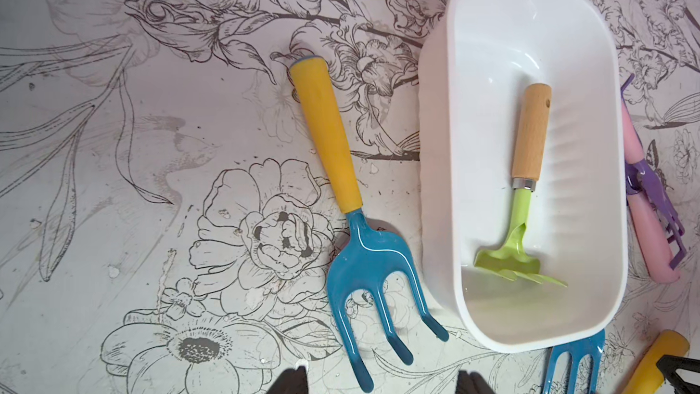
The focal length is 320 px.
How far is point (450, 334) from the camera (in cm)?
27.2
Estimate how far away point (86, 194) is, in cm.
18.8
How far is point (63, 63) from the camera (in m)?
0.187
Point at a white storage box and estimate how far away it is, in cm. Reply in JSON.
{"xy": [519, 33], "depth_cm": 27.6}
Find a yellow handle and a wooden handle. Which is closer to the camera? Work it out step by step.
Yellow handle: pixel (310, 77), depth ≈ 21.5 cm
Wooden handle: pixel (538, 95), depth ≈ 28.2 cm
Comparison: 21.5 < 28.2
Closer to the camera: yellow handle
